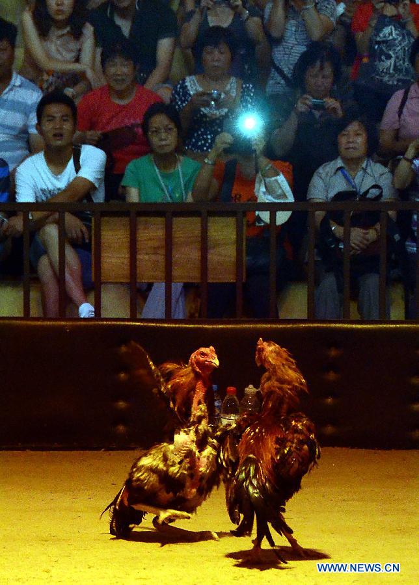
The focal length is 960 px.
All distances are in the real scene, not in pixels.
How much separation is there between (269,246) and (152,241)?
173cm

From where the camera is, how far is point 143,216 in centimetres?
623

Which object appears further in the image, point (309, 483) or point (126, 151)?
point (126, 151)

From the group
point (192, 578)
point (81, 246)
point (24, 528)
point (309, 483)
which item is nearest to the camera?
point (192, 578)

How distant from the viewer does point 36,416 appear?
6176 mm

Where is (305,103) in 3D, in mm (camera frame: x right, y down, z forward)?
(825, -1631, 8242)

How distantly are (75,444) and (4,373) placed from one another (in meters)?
0.65

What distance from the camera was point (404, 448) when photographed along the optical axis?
6.23 m

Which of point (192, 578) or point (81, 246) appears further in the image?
point (81, 246)

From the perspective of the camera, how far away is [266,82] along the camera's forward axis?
27.2 ft

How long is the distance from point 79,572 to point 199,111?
5384 mm

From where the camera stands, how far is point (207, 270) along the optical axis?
244 inches

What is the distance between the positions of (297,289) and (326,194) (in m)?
0.88

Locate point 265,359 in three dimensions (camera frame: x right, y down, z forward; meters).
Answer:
(0.21, 0.25, 3.66)

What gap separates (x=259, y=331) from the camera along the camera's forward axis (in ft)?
20.3

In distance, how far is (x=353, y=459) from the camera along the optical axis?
5945 mm

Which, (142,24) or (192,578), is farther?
(142,24)

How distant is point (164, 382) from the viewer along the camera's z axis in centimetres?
404

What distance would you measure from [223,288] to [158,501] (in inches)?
151

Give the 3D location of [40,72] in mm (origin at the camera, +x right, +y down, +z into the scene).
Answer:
(-1472, -1920, 8359)

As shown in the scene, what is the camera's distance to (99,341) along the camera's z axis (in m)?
6.18

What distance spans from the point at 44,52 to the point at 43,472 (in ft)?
13.9

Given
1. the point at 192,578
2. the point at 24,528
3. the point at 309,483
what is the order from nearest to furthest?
1. the point at 192,578
2. the point at 24,528
3. the point at 309,483
